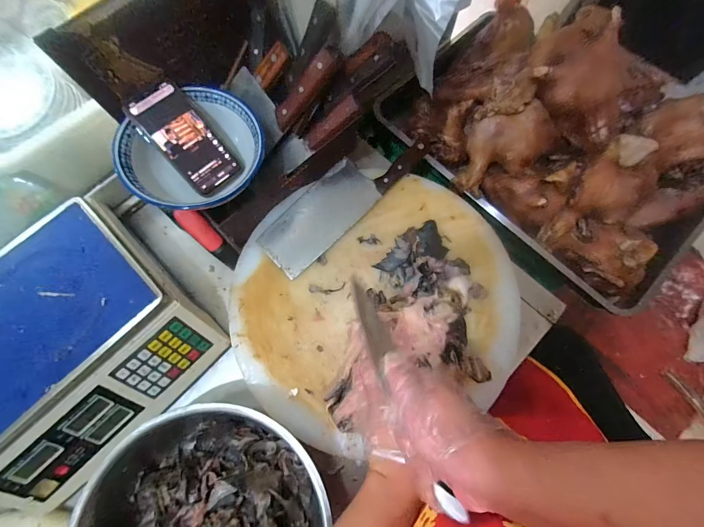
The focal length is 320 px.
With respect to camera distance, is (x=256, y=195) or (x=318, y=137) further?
(x=256, y=195)

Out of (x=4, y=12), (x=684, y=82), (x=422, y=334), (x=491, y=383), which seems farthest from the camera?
(x=684, y=82)

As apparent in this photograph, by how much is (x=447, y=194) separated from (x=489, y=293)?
0.176 metres

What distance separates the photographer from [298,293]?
51.9cm

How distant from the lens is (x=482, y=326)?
0.496 meters

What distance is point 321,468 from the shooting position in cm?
47.5

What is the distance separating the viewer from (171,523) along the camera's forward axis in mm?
396

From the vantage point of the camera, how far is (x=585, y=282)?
53.4 centimetres

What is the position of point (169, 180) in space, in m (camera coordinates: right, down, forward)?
(-0.264, -0.120, 0.467)

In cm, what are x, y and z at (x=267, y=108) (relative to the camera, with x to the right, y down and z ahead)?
(-13.0, -24.0, 49.8)

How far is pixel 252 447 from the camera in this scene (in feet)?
1.489

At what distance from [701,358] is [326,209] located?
1558 millimetres

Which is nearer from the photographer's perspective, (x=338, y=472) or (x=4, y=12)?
(x=338, y=472)

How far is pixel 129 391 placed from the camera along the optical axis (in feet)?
1.496

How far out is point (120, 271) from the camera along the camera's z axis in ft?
1.509

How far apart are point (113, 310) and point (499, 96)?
0.653 metres

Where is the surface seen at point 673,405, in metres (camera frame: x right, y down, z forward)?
(1.138, 0.505, 1.144)

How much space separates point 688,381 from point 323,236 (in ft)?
4.921

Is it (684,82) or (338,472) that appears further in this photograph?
(684,82)

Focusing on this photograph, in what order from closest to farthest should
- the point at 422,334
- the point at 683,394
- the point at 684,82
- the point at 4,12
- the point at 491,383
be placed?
the point at 422,334
the point at 491,383
the point at 4,12
the point at 683,394
the point at 684,82

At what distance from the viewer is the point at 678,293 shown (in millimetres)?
1262

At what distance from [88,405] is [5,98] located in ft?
1.861

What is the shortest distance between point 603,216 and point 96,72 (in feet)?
2.407
